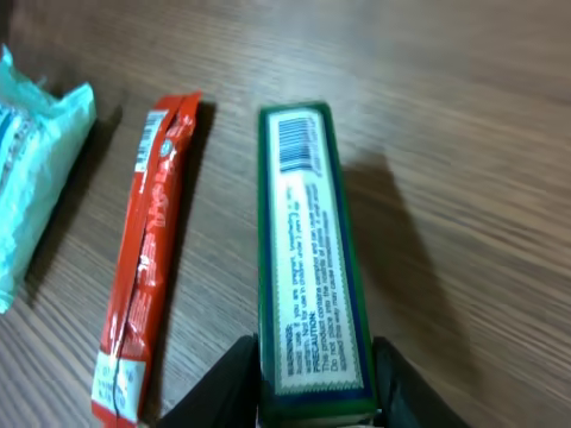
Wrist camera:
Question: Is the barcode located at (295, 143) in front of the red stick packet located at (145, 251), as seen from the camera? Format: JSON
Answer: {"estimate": true}

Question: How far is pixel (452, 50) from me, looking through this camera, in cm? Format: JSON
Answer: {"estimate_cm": 13.7}

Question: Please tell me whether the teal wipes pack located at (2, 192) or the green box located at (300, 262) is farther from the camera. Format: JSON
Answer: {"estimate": "teal wipes pack"}

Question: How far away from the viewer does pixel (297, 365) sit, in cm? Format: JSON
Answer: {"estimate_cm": 7.7}

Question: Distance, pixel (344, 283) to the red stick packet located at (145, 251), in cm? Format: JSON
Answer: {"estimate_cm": 11.8}

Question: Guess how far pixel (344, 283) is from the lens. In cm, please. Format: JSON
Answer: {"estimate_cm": 8.6}

